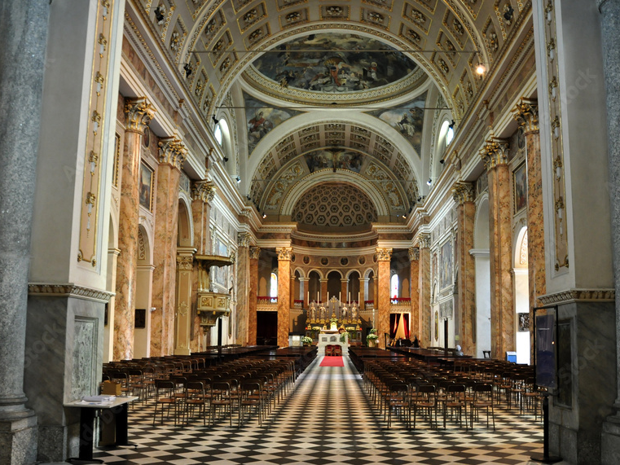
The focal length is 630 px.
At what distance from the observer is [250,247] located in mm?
43675

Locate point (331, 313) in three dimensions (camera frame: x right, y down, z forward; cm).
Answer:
(163, 601, 4635)

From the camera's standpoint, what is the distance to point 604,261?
7.56 meters

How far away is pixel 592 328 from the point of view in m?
7.42

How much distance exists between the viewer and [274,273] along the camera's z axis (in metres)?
50.2

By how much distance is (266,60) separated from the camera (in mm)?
33347

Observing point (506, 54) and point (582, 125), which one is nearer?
point (582, 125)

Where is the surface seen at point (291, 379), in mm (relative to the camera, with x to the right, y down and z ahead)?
(-574, 4525, 19410)

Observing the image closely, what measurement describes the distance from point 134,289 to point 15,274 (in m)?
10.3

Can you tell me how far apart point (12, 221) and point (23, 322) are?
1.20 meters

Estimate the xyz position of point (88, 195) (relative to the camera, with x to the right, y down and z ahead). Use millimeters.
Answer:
(-3014, -499, 8630)

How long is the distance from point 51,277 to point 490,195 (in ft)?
53.3

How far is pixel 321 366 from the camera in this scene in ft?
95.2

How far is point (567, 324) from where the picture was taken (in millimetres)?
7730

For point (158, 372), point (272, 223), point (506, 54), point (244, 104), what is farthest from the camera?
point (272, 223)

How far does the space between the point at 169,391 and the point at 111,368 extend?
10.6 feet

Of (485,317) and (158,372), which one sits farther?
(485,317)

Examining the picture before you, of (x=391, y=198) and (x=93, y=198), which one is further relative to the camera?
(x=391, y=198)

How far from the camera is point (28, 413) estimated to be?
24.5ft

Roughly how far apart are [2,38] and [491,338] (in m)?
17.1

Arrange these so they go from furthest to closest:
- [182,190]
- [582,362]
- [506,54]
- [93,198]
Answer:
[182,190] → [506,54] → [93,198] → [582,362]

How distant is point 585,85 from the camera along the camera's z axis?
26.0ft

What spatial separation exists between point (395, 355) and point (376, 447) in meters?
17.5
